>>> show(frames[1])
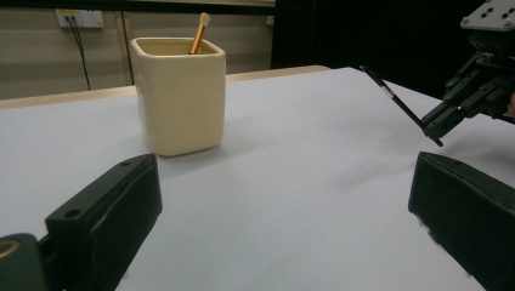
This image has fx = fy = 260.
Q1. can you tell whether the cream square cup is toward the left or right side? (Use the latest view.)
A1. left

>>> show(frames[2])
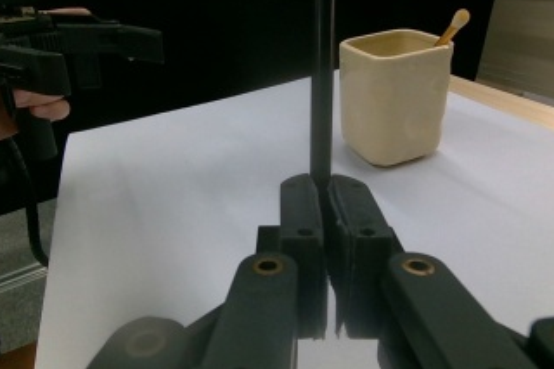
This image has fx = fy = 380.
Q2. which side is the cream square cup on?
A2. right

